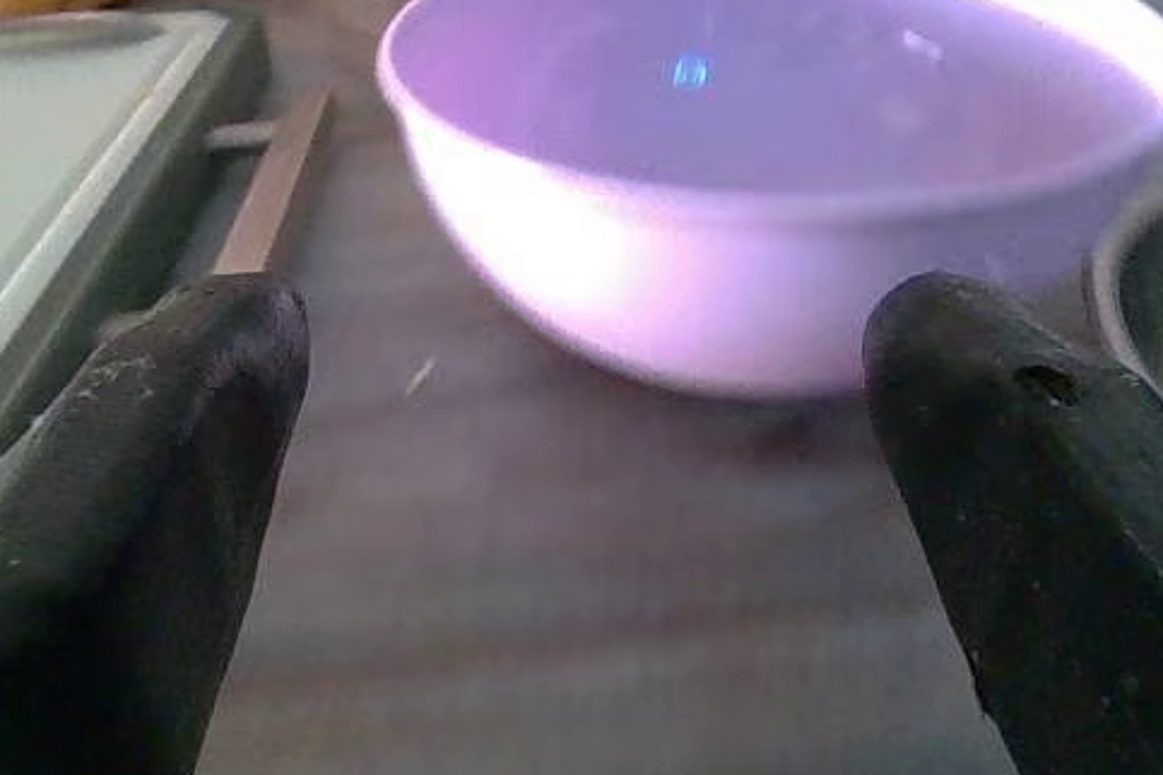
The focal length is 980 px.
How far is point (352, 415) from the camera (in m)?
0.188
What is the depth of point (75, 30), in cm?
32.4
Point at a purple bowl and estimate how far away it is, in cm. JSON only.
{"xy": [788, 152], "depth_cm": 22.4}
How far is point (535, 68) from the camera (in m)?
0.221
